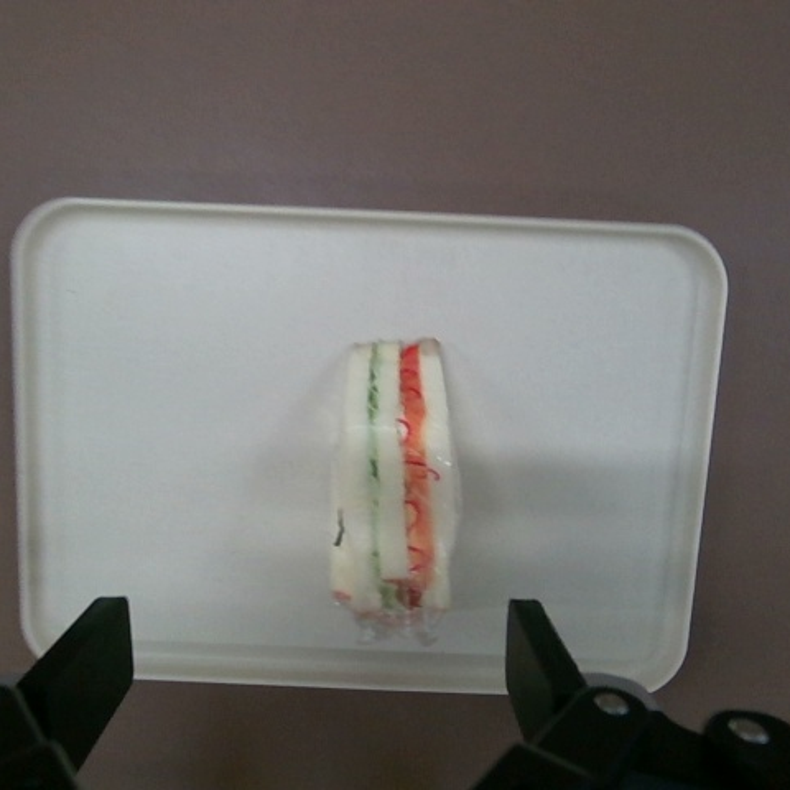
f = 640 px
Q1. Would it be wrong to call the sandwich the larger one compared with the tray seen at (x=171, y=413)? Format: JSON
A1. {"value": "yes"}

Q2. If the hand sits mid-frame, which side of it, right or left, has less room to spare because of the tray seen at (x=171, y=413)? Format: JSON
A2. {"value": "left"}

